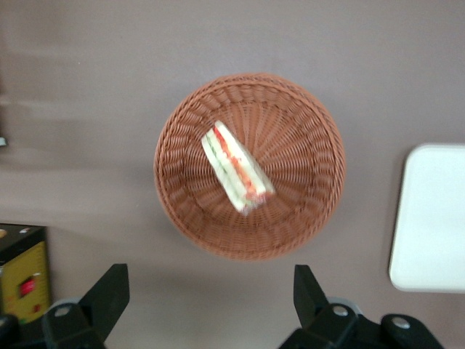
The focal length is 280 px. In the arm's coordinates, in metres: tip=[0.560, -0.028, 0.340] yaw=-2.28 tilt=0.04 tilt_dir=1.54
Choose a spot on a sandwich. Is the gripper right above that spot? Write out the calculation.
Sandwich: at (248, 187)
Where the gripper would land: (229, 185)
Offset right in the picture ≈ 0.024 m
Offset up in the picture ≈ 0.001 m
Picture right, in the arm's axes = (cos(yaw), sin(yaw)) = (cos(-2.28), sin(-2.28)) = (-0.651, -0.759)
Picture up, in the arm's axes = (-sin(yaw), cos(yaw)) = (0.759, -0.651)
Move = offset right * picture right + offset up * picture up = 0.024 * (-0.651, -0.759) + 0.001 * (0.759, -0.651) = (-0.015, -0.019) m
Target = tip + move = (0.560, -0.028) + (-0.015, -0.019) = (0.545, -0.047) m
Distance to move = sqrt((-0.015)^2 + (-0.019)^2) = 0.024 m
Lined up (within 0.02 m)? 0.024 >= 0.02, so no
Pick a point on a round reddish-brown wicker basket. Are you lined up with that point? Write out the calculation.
Round reddish-brown wicker basket: at (288, 130)
Where the gripper would land: (229, 185)
Offset right in the picture ≈ 0.092 m
Offset up in the picture ≈ 0.071 m
Picture right, in the arm's axes = (cos(yaw), sin(yaw)) = (cos(-2.28), sin(-2.28)) = (-0.651, -0.759)
Picture up, in the arm's axes = (-sin(yaw), cos(yaw)) = (0.759, -0.651)
Move = offset right * picture right + offset up * picture up = 0.092 * (-0.651, -0.759) + 0.071 * (0.759, -0.651) = (-0.006, -0.116) m
Target = tip + move = (0.560, -0.028) + (-0.006, -0.116) = (0.554, -0.144) m
Distance to move = sqrt((-0.006)^2 + (-0.116)^2) = 0.116 m
Lined up (within 0.02 m)? 0.116 >= 0.02, so no
